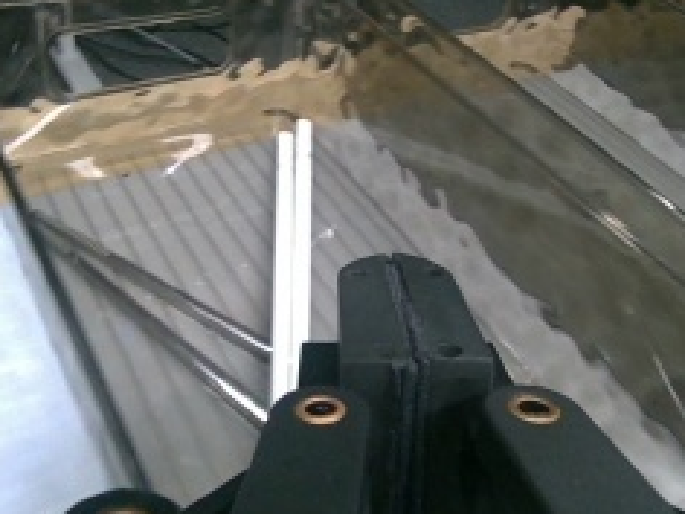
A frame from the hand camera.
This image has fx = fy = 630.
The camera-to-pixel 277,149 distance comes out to 31.0 cm.
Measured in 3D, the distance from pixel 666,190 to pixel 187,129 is 25.7 cm.
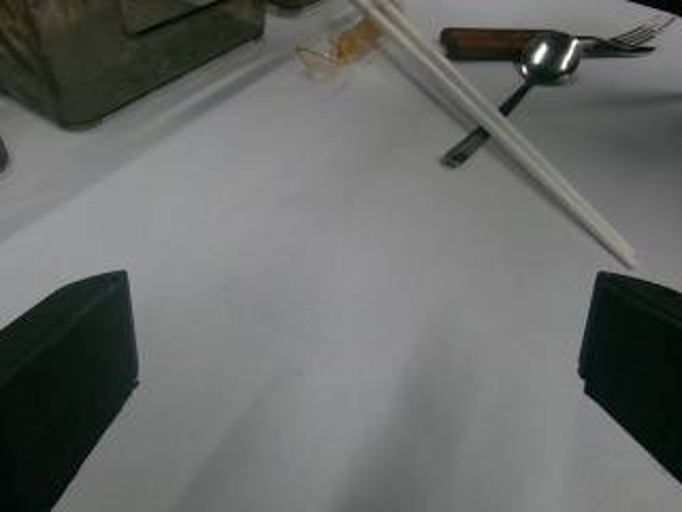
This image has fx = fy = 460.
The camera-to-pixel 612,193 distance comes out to 23.8 cm.
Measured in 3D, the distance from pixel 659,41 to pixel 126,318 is 49.3 cm.
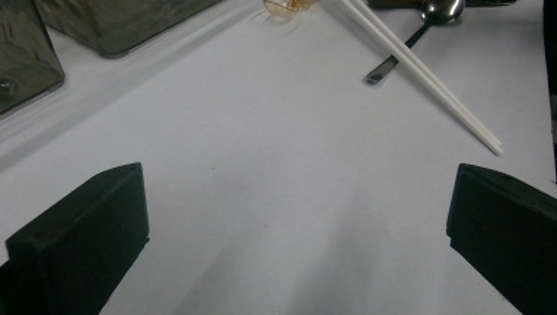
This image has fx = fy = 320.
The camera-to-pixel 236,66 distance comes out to 21.2 cm.
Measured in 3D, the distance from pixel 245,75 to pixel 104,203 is 15.6 cm.
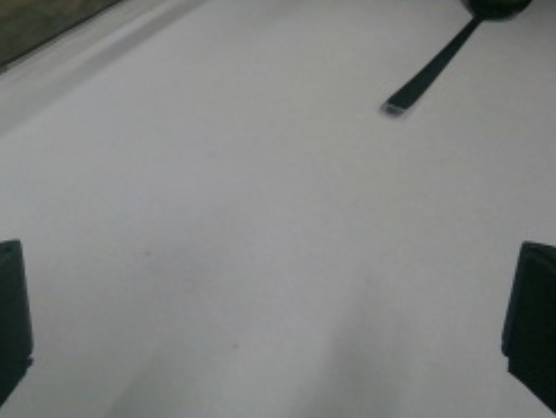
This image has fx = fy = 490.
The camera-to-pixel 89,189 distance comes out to 15.9 cm.
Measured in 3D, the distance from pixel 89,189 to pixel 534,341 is 13.2 cm.
